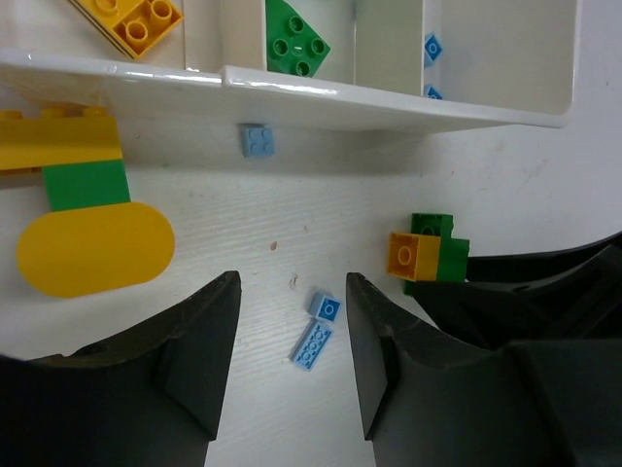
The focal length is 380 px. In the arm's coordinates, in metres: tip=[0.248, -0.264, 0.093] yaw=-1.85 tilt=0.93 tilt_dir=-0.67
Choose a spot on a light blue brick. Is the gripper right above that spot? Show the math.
Light blue brick: pixel (258, 138)
Where the gripper would land: (237, 259)
Error right in the picture ≈ 0.009 m
Error up in the picture ≈ 0.070 m
Picture right, in the arm's axes = (cos(yaw), sin(yaw)) = (cos(-1.85), sin(-1.85)) = (-0.276, -0.961)
Picture up, in the arm's axes = (-sin(yaw), cos(yaw)) = (0.961, -0.276)
Move = error right × picture right + error up × picture up = 0.009 × (-0.276, -0.961) + 0.070 × (0.961, -0.276) = (0.065, -0.028) m
Target = tip + move = (0.248, -0.264) + (0.065, -0.028) = (0.313, -0.292) m
Distance to move = √(0.065² + (-0.028)²) = 0.071 m
Lined up (within 0.02 m)? 0.071 ≥ 0.02, so no
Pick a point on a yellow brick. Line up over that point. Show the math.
Yellow brick: pixel (134, 24)
Where the gripper would land: (237, 259)
Error right in the picture ≈ -0.054 m
Error up in the picture ≈ 0.113 m
Picture right, in the arm's axes = (cos(yaw), sin(yaw)) = (cos(-1.85), sin(-1.85)) = (-0.276, -0.961)
Picture up, in the arm's axes = (-sin(yaw), cos(yaw)) = (0.961, -0.276)
Move = error right × picture right + error up × picture up = -0.054 × (-0.276, -0.961) + 0.113 × (0.961, -0.276) = (0.123, 0.021) m
Target = tip + move = (0.248, -0.264) + (0.123, 0.021) = (0.371, -0.243) m
Distance to move = √(0.123² + 0.021²) = 0.125 m
Lined up to begin with (within 0.02 m)? 0.125 ≥ 0.02, so no
